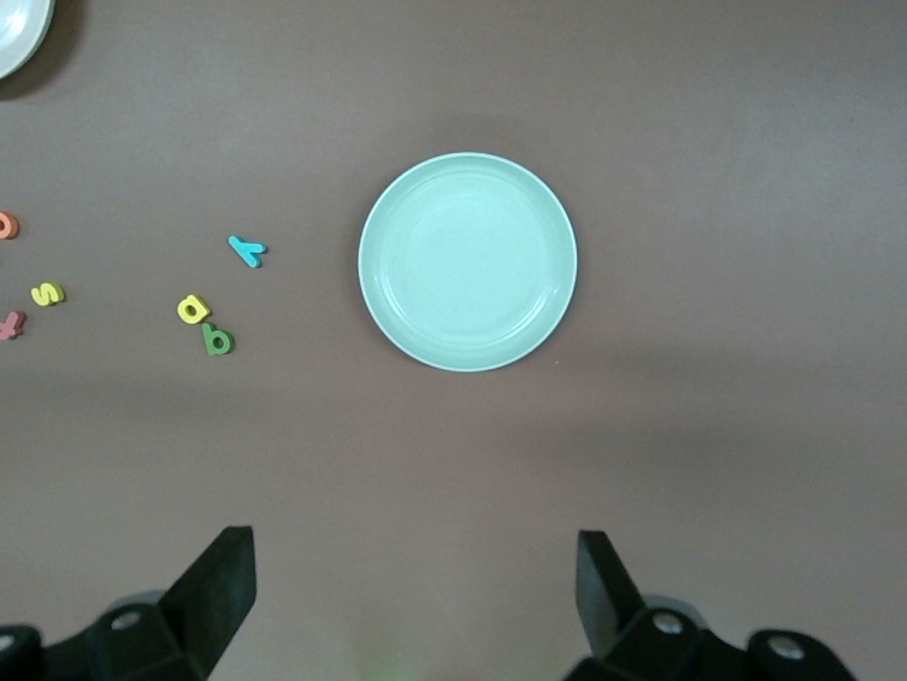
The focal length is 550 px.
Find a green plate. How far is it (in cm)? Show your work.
Location: (468, 260)
Endpoints: (418, 361), (517, 164)
Size in pixels = sqrt((517 - 418)^2 + (361 - 164)^2) = 220 px
Actual size: about 20.0 cm
Distance = focal length * actual size / size in pixels = 550 * 20.0 / 220 = 50.0 cm
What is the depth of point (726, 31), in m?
0.48
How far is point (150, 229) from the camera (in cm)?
51.8
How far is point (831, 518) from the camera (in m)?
0.58
